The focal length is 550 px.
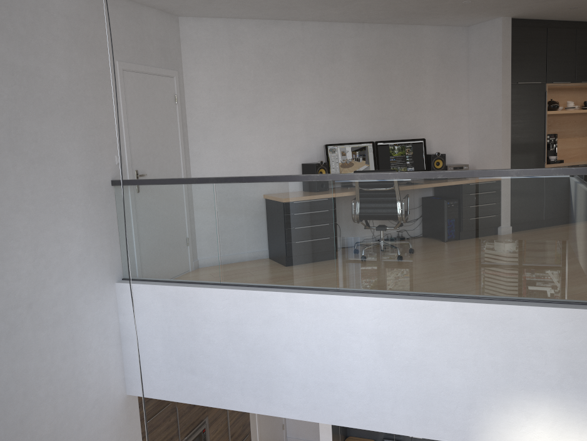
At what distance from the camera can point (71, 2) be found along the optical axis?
4.39 metres

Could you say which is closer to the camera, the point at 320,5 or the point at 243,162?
the point at 320,5

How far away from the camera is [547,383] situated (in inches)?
146

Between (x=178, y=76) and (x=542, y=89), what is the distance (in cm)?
463

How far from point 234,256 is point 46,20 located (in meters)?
2.29

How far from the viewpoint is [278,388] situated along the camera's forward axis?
4.46 m

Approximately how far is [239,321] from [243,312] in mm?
91

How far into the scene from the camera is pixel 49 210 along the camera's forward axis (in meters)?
4.18

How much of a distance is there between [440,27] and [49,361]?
19.5ft

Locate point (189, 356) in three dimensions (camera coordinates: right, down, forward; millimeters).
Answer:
(-884, 1156, 4726)

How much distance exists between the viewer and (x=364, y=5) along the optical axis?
229 inches

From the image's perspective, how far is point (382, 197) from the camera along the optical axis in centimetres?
402

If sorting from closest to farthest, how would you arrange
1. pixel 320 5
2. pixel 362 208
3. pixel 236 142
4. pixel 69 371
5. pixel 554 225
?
pixel 554 225 → pixel 362 208 → pixel 69 371 → pixel 320 5 → pixel 236 142

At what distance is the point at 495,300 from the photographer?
12.5ft

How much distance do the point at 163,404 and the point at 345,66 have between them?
4315mm

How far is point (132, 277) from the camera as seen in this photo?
4.94 metres

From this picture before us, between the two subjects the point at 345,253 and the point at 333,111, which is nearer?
the point at 345,253

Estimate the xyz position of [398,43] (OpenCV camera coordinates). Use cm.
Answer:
(131, -220, 693)

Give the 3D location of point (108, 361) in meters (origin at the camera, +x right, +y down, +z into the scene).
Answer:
(-1.61, 1.22, 4.82)

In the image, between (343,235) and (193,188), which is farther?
(193,188)

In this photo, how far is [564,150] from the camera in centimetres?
828

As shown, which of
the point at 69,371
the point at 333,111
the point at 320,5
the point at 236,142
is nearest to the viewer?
the point at 69,371

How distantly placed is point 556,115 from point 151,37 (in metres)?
5.90
